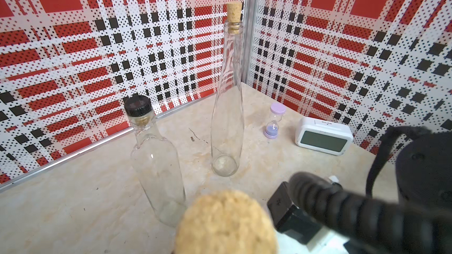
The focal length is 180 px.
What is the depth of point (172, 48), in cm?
58.1
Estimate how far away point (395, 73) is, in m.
0.458
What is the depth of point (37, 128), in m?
0.449
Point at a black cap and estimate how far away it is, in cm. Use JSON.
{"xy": [138, 104], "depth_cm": 20.5}
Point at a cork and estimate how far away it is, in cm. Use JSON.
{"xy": [235, 5], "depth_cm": 24.6}
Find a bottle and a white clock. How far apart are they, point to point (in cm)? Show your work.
Bottle: pixel (154, 154), depth ~ 24.5 cm
White clock: pixel (328, 137), depth ~ 48.7 cm
Offset across the image ~ 38.5 cm
Depth offset = 48.7 - 24.5 = 24.2 cm
Total distance = sqrt(offset across the image**2 + depth offset**2) = sqrt(38.5**2 + 24.2**2) = 45.5 cm
